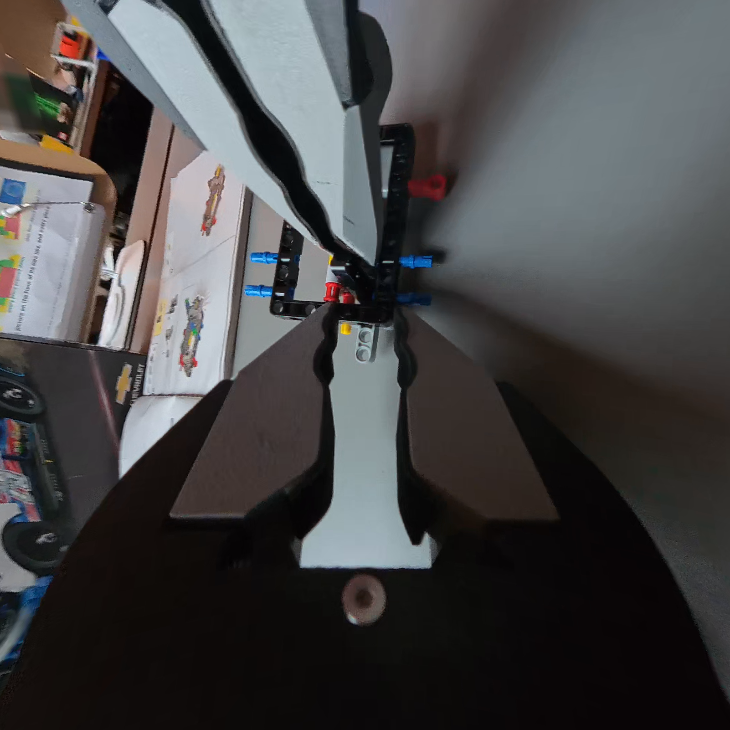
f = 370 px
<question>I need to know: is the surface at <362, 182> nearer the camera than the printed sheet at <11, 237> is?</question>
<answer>Yes.</answer>
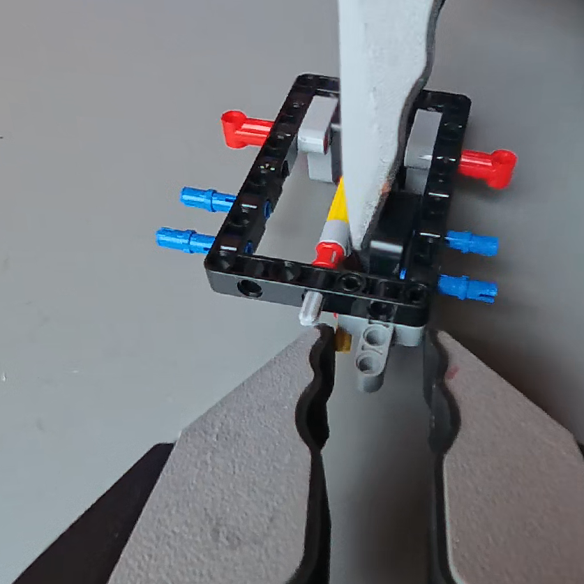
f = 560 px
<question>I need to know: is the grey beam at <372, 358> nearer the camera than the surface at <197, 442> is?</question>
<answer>No.</answer>
